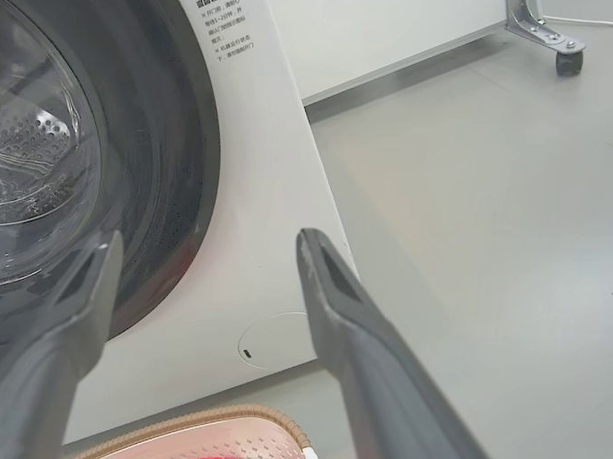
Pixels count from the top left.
- farther from viewpoint the point at (262, 99) vs the basket located at (180, 458): the basket located at (180, 458)
- farther from viewpoint the point at (518, 70) vs the point at (150, 420): the point at (518, 70)
- farther from viewpoint the point at (2, 310) vs the point at (351, 112): the point at (351, 112)
- farther from viewpoint the point at (54, 108) vs the point at (158, 362): the point at (158, 362)
- dist the basket located at (180, 458) to the point at (158, 362): 113 mm
- the point at (351, 112) distance from the point at (2, 310): 997 mm
